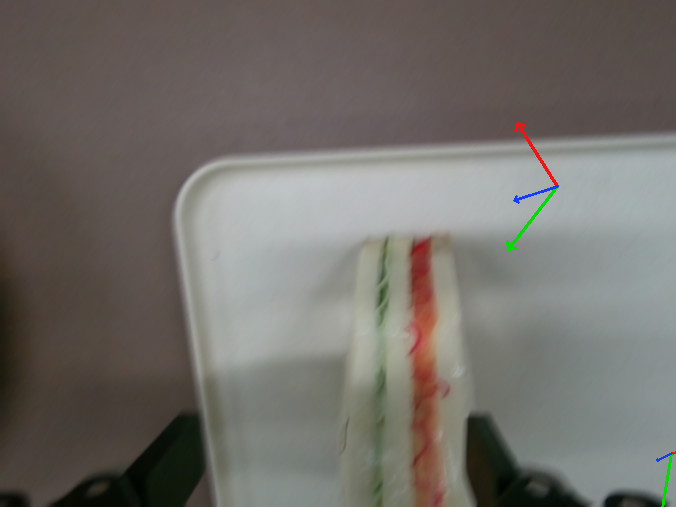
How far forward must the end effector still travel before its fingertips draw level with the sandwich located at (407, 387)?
1.9 cm from the fingertips.
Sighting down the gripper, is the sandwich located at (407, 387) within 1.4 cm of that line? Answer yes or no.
no
